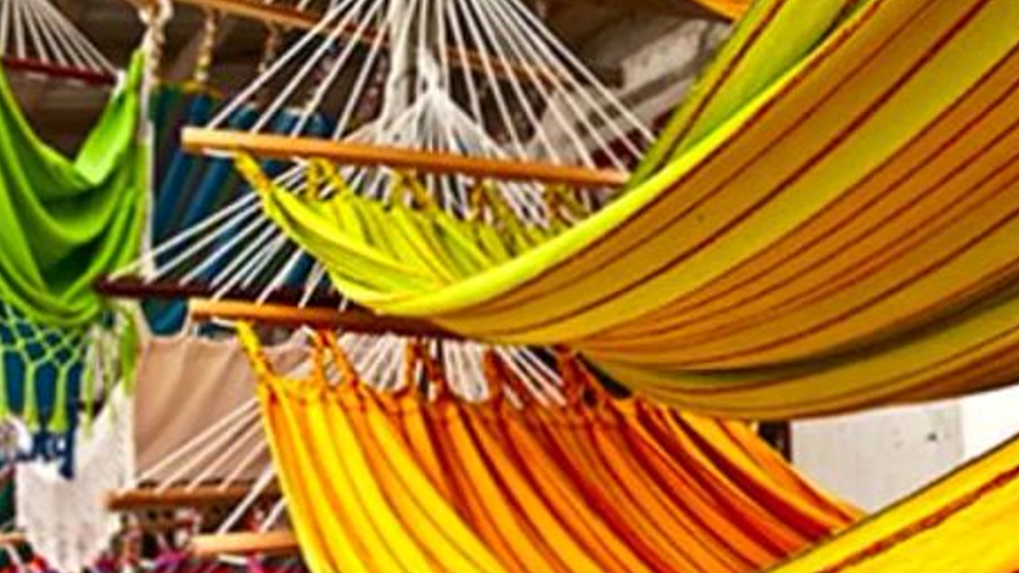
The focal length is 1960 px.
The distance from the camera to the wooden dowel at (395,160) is 3.99 m.
